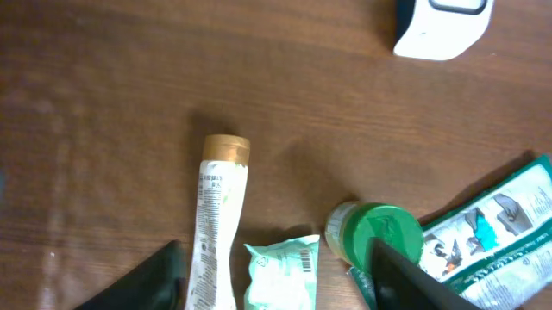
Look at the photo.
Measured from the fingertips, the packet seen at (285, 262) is 7.7 in away.
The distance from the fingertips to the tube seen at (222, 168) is 7.2 in.
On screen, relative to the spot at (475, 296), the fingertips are higher.
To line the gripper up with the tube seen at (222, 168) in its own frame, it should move 2.0 in left and 2.3 in down.
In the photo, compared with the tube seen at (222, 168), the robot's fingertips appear lower.
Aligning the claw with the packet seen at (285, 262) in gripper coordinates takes 0.3 in right and 5.7 in down.
